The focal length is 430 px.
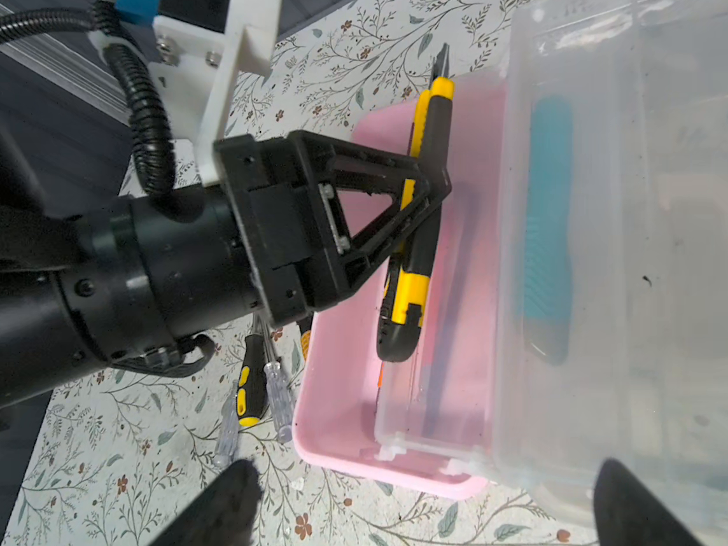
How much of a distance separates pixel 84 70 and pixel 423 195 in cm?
87.5

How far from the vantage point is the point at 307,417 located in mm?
325

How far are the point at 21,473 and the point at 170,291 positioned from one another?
0.751 meters

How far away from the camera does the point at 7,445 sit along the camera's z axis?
722 mm

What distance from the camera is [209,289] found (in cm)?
17.2

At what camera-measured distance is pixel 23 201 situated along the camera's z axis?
0.145m

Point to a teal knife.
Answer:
[547, 225]

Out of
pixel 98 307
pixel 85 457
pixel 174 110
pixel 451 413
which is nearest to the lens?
pixel 98 307

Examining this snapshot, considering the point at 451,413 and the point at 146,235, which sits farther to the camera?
the point at 451,413

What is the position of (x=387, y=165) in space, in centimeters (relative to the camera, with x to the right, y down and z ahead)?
(1.2, -4.8, 20.2)

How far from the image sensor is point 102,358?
0.559ft

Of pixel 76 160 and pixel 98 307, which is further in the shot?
pixel 76 160

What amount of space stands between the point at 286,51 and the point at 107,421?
525mm

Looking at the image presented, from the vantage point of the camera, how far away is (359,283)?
18.2 cm

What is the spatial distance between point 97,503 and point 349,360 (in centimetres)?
40.0

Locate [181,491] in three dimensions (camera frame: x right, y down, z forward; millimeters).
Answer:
(-179, 206, 484)

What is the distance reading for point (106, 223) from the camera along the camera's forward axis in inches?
6.58

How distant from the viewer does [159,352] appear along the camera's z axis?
0.180 meters
